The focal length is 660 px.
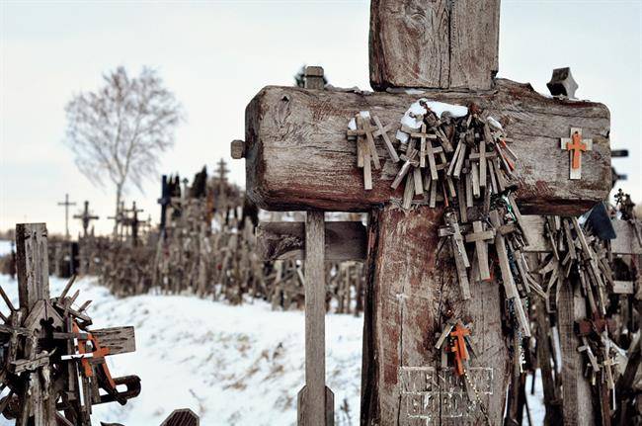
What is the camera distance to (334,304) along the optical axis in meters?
14.2

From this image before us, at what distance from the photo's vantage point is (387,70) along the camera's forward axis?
3521mm

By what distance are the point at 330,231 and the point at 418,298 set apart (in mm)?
599

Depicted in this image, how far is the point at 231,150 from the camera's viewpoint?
356 centimetres

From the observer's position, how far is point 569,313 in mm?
5129

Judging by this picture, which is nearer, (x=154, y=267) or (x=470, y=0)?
(x=470, y=0)

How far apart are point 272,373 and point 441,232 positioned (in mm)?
6284

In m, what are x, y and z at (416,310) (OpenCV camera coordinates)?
(0.49, 0.50, 3.42)

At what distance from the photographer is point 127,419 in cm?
795

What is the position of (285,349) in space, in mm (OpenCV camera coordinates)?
(-518, 2012, 9789)

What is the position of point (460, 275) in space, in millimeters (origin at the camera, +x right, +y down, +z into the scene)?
(722, 321, 3424)

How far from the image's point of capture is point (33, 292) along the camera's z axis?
3.64 metres

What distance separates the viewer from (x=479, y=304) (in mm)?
3510

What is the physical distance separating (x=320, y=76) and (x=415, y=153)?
0.66 metres

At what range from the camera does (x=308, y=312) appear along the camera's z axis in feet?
11.5

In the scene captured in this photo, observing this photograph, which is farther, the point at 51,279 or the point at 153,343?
the point at 51,279

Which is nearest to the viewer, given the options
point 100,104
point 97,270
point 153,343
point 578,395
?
point 578,395

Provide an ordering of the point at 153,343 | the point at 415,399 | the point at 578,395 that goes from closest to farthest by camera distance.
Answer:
the point at 415,399
the point at 578,395
the point at 153,343

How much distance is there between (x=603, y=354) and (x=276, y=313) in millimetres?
8250

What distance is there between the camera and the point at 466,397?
3.47 m

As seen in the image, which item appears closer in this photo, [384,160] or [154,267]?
[384,160]

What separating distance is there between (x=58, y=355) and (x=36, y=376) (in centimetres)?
17

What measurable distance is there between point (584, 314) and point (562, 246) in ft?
1.85
